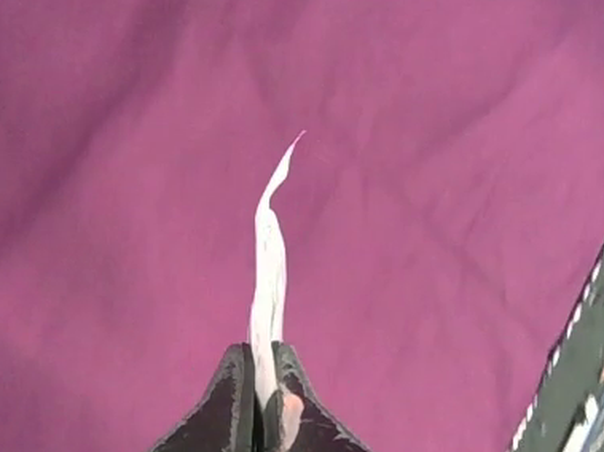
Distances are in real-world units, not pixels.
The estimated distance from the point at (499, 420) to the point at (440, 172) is 155 mm.
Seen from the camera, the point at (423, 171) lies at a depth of 386 mm.
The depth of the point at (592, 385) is 464 mm.
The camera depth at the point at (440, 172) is 393 mm.
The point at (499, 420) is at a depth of 415 mm.
